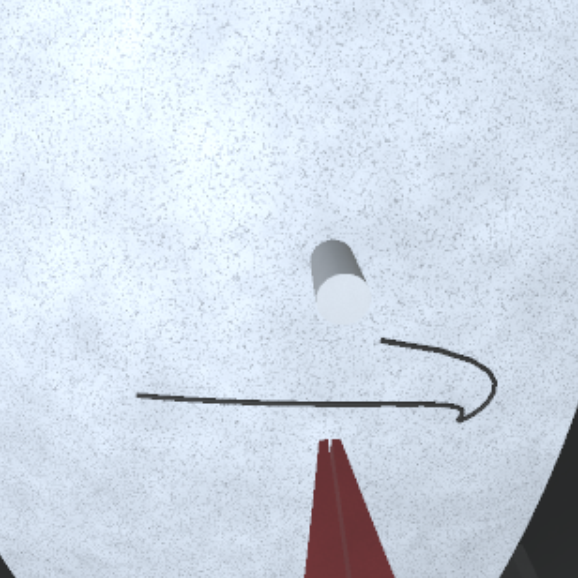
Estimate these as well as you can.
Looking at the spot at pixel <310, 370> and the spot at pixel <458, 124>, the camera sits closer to the spot at pixel <458, 124>.
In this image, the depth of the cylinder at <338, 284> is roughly 198 millimetres.
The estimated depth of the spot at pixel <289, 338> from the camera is 269 millimetres.
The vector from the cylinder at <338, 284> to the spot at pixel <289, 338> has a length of 81 millimetres.
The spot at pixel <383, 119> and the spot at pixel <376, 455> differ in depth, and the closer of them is the spot at pixel <383, 119>.
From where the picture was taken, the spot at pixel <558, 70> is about 208 millimetres away.
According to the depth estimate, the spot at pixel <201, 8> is 199 millimetres from the camera.
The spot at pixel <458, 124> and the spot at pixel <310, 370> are 169 millimetres apart.
